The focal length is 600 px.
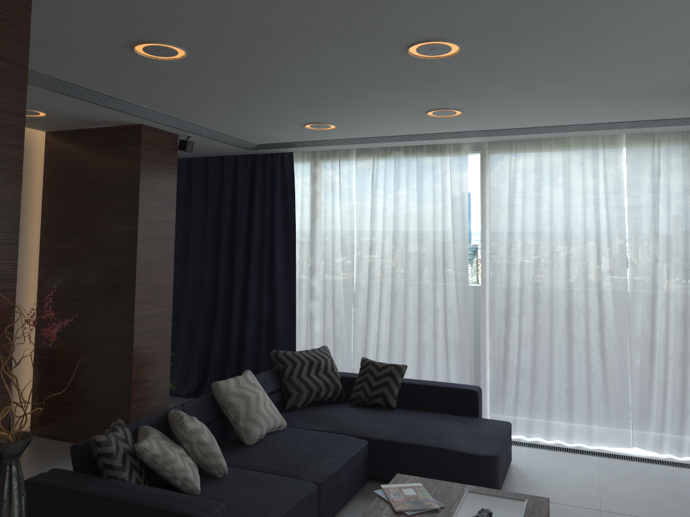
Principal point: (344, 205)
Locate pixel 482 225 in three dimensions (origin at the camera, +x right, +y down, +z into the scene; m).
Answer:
(1.25, 0.18, 5.42)

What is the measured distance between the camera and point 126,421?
4574mm

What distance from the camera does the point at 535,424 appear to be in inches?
197

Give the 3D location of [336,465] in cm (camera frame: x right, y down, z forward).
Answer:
(-5, 155, 354)

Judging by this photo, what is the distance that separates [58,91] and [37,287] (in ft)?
6.74

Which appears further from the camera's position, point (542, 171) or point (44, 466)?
point (542, 171)

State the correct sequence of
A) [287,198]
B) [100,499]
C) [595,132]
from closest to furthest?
[100,499] → [595,132] → [287,198]

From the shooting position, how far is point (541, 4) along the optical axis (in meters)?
2.34

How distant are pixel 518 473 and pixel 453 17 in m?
3.32

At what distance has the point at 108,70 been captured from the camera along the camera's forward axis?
330 centimetres

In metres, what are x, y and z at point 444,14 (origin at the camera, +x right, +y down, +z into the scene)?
(0.41, -0.79, 2.46)

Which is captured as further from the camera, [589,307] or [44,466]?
[589,307]

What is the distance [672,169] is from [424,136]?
78.8 inches

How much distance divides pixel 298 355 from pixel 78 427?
1.83 metres

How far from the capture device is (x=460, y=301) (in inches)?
211

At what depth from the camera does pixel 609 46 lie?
2.80 meters

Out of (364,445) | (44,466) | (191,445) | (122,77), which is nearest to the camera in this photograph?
(191,445)

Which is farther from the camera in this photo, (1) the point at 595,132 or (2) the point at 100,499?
(1) the point at 595,132

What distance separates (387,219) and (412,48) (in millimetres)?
2987

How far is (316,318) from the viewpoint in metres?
5.90

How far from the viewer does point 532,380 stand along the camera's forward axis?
5.02 metres

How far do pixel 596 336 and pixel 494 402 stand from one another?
3.39 feet

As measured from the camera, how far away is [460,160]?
17.9ft
